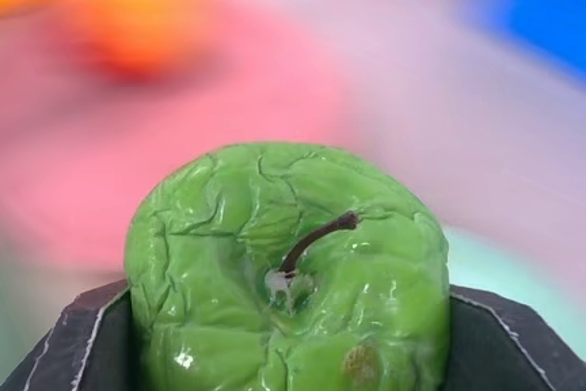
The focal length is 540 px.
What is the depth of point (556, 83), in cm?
35.3
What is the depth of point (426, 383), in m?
0.08
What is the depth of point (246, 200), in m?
0.09
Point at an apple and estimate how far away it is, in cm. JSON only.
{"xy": [288, 273], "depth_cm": 8.9}
